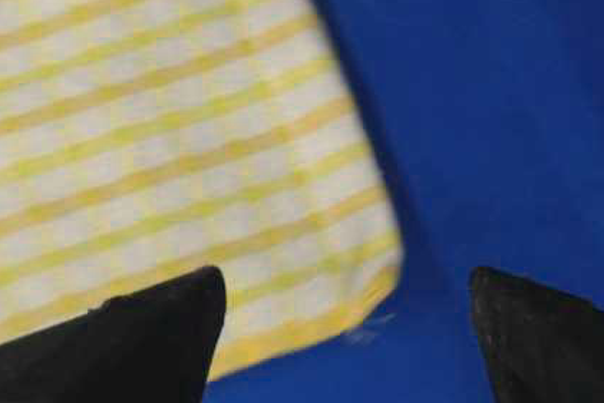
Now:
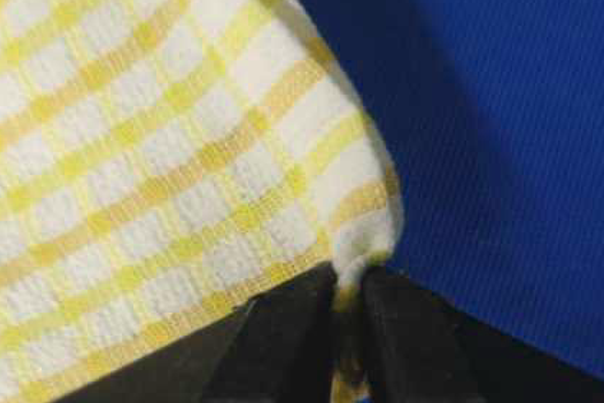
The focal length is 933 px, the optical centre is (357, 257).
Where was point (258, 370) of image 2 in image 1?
on the gripper
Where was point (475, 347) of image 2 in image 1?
on the gripper
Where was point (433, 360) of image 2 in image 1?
on the gripper
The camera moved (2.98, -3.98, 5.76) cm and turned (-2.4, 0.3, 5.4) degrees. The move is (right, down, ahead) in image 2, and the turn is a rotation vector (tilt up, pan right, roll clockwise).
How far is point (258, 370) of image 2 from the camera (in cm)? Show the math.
Same point in image 1: it moves with the camera, so can't triangulate
Depth by eye ≈ 9.8 cm
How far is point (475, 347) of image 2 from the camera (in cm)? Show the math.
Same point in image 1: it moves with the camera, so can't triangulate
Depth by eye ≈ 10.6 cm
